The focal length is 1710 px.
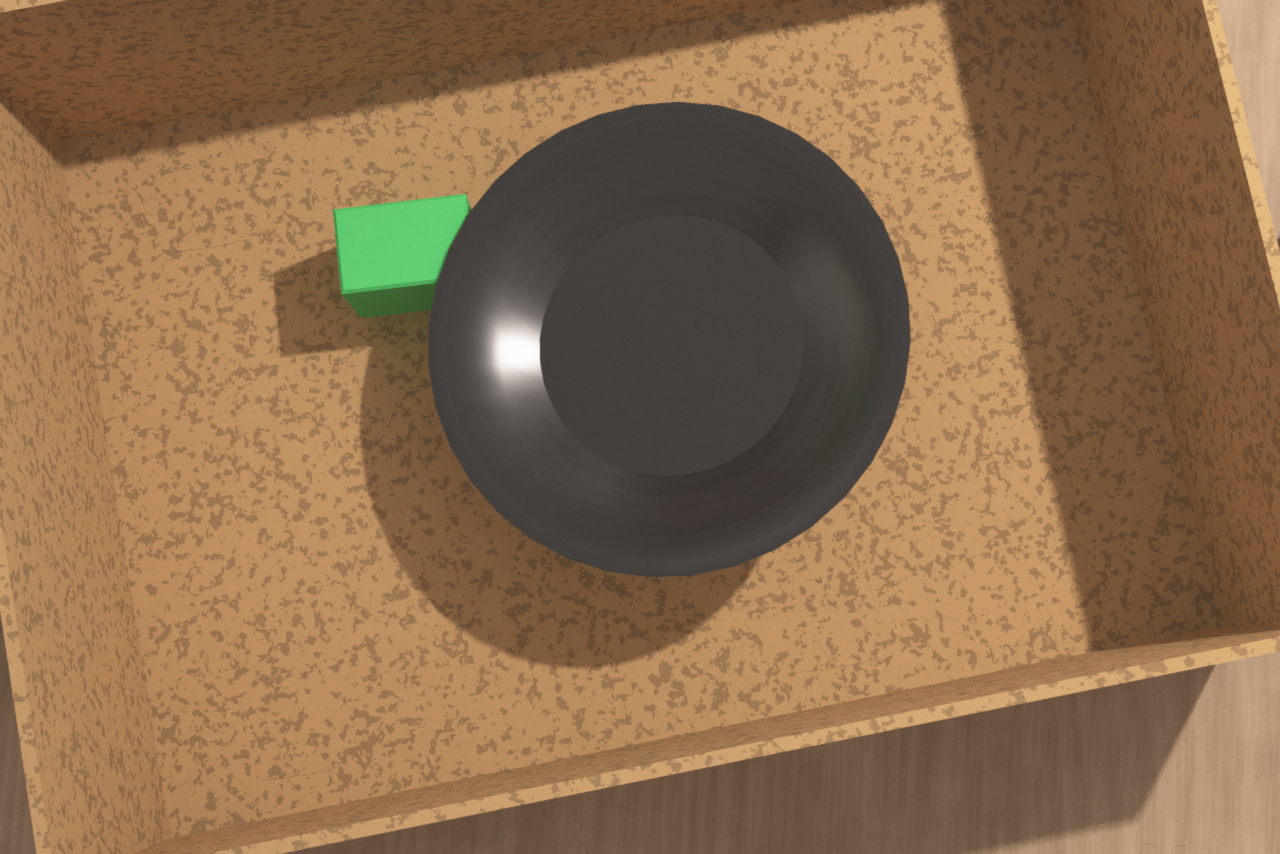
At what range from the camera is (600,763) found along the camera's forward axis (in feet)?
1.722

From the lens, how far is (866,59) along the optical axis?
2.052ft

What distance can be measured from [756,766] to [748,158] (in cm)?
20.9

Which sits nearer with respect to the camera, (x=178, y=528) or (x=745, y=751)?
(x=745, y=751)

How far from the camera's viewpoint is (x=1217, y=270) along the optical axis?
1.758ft

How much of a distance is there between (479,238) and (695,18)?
0.413ft

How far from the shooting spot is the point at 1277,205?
62.1 cm

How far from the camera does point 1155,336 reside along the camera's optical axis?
0.606 m

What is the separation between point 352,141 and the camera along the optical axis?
2.039 ft

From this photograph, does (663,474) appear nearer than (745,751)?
No

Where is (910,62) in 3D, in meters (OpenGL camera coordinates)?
(0.099, 0.133, -0.625)

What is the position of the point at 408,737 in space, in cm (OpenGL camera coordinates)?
(-8.0, -10.8, -59.4)

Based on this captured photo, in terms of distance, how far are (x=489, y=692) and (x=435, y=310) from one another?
135mm

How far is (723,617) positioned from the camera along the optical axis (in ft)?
1.966

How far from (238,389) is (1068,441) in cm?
29.6

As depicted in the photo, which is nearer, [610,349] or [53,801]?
[53,801]

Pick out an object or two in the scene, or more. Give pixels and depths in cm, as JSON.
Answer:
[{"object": "block", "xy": [395, 252], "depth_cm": 57.1}]

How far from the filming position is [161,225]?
24.31 inches
